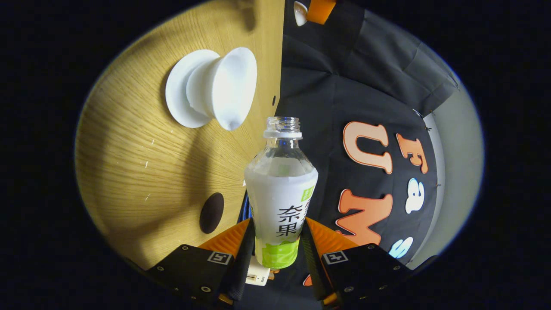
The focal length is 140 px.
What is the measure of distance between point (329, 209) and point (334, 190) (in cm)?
8.8

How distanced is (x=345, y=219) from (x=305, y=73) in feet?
2.798

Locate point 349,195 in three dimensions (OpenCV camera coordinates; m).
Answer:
(0.295, 0.170, 0.484)

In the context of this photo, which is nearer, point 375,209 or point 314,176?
point 314,176

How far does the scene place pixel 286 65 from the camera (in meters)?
0.651

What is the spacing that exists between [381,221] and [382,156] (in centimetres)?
35.8

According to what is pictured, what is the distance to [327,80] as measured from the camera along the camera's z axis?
2.029 ft

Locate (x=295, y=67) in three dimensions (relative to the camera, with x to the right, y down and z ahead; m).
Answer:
(0.113, -0.615, 0.642)

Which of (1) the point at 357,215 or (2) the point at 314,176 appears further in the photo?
(1) the point at 357,215

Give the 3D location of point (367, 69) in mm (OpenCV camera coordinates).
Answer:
(564, -631, 535)

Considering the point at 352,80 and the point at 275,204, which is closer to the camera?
the point at 275,204

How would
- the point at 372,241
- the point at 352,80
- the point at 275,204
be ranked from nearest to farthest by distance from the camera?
the point at 275,204, the point at 372,241, the point at 352,80

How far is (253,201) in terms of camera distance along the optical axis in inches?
3.87

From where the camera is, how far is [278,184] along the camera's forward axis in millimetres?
83

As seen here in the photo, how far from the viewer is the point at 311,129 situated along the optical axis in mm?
606

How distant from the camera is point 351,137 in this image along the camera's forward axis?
571mm

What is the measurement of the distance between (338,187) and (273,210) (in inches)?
19.33

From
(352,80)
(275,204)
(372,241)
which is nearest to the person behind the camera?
(275,204)

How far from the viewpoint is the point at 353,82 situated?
59.1cm

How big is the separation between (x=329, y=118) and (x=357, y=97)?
24.6cm

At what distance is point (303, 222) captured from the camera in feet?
0.368

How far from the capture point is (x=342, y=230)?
0.436 meters

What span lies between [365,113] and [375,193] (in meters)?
0.470
